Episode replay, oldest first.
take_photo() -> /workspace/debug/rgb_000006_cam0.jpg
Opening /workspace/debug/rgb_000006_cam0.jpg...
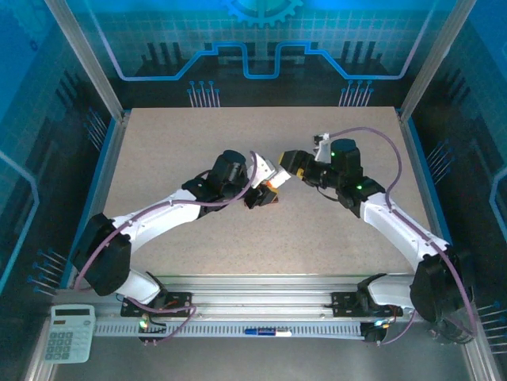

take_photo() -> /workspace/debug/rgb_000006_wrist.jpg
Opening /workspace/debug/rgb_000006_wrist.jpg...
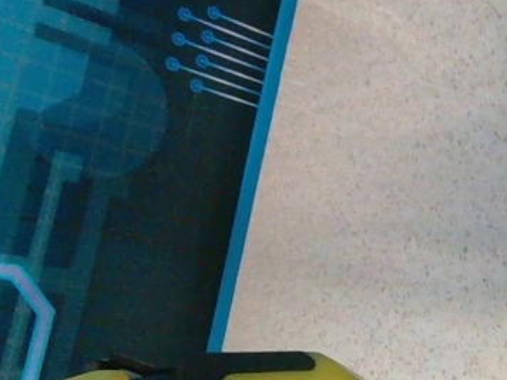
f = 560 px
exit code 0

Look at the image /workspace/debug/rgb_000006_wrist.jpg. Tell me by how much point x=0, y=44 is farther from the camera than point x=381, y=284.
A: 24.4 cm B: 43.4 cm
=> A: 24.4 cm
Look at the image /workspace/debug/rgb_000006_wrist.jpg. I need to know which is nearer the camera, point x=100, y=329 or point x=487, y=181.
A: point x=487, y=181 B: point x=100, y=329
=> A: point x=487, y=181
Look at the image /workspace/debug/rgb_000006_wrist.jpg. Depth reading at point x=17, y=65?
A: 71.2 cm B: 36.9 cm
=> A: 71.2 cm
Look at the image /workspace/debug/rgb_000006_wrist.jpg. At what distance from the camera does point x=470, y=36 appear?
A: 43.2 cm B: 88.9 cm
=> A: 43.2 cm
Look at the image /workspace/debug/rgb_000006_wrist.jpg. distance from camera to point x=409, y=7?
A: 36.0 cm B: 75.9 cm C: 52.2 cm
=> C: 52.2 cm
